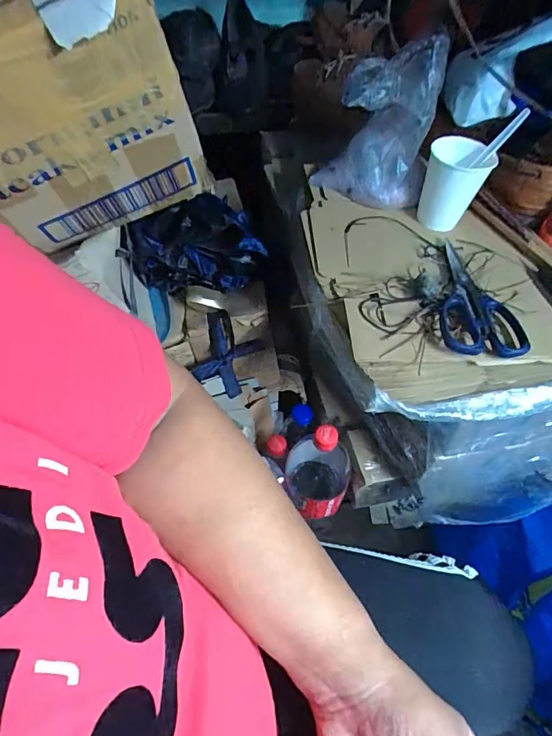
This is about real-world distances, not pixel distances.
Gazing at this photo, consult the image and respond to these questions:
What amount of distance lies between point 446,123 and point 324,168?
0.171 metres

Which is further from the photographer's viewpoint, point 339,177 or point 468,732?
point 339,177

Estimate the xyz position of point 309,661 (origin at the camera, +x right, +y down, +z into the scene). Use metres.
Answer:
(0.019, 0.169, 0.259)

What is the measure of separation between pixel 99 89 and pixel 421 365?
36.1 cm

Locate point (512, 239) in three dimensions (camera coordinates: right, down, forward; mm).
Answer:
(285, -155, 544)

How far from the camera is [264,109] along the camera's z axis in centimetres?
78.2

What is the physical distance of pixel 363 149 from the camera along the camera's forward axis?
1.852 ft

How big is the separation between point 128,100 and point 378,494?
1.915 feet

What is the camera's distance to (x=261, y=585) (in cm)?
25.8

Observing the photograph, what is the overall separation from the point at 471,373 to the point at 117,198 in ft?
1.296

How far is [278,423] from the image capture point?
2.487 ft

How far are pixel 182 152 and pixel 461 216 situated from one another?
34.1 cm

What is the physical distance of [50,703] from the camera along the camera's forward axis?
0.424ft

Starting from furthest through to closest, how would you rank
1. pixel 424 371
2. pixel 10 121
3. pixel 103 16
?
pixel 424 371, pixel 10 121, pixel 103 16

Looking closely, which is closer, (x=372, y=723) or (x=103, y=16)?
(x=372, y=723)

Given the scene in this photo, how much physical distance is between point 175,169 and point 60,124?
115 millimetres

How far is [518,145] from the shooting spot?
0.549 m

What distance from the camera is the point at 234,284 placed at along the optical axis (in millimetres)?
623

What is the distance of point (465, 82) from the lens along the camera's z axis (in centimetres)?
56.9

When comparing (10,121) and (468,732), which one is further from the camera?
(10,121)

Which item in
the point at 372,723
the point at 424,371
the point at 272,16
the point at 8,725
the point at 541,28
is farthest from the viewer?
the point at 272,16

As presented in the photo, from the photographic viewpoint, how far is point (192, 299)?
581 millimetres

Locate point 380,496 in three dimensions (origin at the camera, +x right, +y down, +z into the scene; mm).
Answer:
(159, 196, 685)
